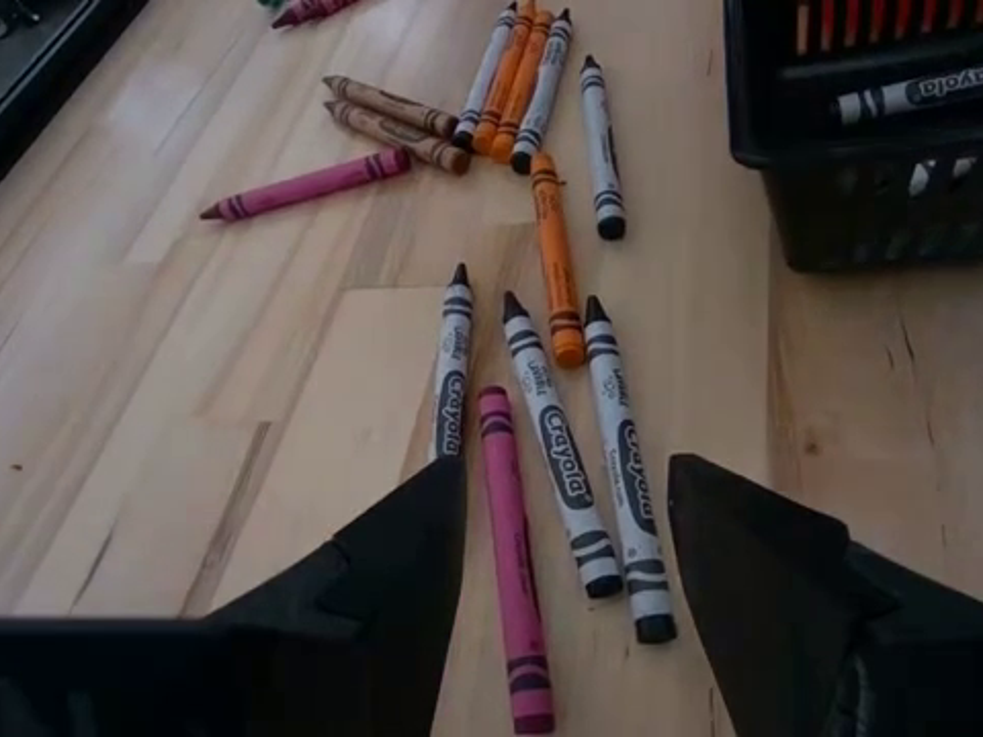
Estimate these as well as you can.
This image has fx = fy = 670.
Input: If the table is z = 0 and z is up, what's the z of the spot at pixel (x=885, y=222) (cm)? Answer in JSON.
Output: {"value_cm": 2.7}
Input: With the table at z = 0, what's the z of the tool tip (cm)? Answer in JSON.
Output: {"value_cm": 4.8}
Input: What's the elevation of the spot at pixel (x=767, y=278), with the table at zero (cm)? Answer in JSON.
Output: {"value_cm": 0.0}
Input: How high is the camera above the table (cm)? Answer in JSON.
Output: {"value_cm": 14.9}
